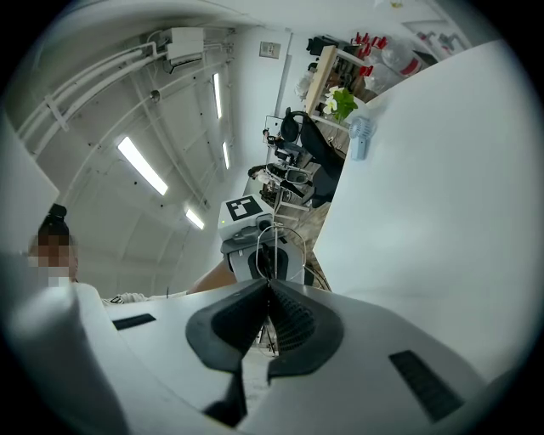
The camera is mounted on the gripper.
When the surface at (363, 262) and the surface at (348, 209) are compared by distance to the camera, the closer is the surface at (363, 262).
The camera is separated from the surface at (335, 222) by 38.9 cm.
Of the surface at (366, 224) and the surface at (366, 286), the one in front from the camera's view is the surface at (366, 286).
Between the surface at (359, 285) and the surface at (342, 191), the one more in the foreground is the surface at (359, 285).
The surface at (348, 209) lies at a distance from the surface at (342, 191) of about 7.2 cm.
